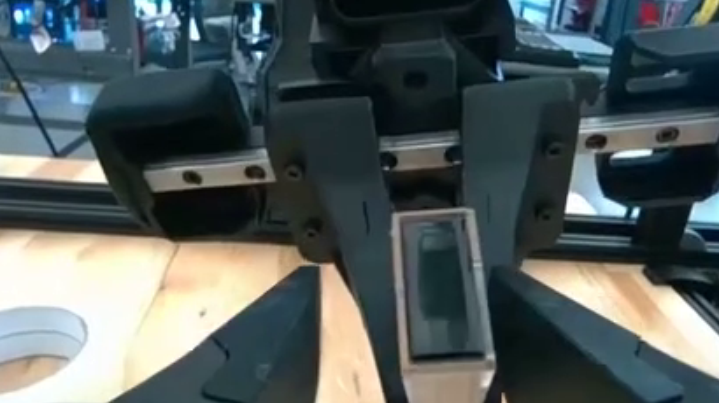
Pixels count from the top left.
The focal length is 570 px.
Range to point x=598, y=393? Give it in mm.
Roughly 70 mm.
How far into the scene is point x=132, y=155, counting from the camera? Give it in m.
Roughly 0.170 m.
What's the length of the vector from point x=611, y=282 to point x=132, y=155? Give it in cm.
Roughly 46.2 cm.
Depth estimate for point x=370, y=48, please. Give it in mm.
Roughly 160 mm.
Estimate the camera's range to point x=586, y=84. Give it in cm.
Roughly 15.9 cm.
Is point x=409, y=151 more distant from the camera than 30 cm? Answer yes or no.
No.
